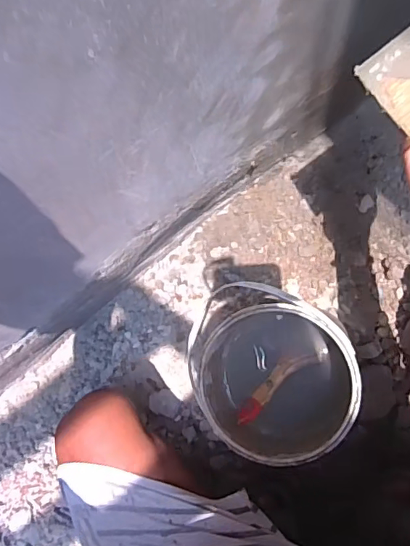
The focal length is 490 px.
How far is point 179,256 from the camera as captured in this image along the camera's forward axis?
31.12 inches

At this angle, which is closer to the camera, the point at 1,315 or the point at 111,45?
the point at 111,45

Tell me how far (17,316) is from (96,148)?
0.833 ft

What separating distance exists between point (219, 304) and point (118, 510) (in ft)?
1.16

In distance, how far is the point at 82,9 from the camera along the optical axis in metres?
0.25

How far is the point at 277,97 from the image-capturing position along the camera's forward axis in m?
0.51

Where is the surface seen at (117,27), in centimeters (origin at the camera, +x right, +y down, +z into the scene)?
(-4.6, -13.0, 27.9)

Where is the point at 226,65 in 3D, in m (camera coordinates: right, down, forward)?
(0.018, -0.158, 0.391)

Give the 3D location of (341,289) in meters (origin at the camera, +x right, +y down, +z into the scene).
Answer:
(0.203, 0.026, 0.718)

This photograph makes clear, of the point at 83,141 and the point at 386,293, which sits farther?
the point at 386,293

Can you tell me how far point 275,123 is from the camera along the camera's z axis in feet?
1.89

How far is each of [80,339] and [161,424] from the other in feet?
0.65

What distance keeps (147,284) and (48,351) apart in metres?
0.20

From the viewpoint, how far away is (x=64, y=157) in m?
0.35

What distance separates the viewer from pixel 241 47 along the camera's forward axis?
383mm

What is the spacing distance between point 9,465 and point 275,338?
20.09 inches

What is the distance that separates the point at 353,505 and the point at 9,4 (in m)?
0.69

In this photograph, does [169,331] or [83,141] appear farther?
[169,331]

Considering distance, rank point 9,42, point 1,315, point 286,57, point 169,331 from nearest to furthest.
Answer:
point 9,42
point 286,57
point 1,315
point 169,331

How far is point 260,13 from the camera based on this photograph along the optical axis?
361 mm

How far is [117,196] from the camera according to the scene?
1.524ft

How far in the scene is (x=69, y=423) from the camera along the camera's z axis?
540 millimetres

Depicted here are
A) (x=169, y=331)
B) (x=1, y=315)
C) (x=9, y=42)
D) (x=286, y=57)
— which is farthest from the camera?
(x=169, y=331)
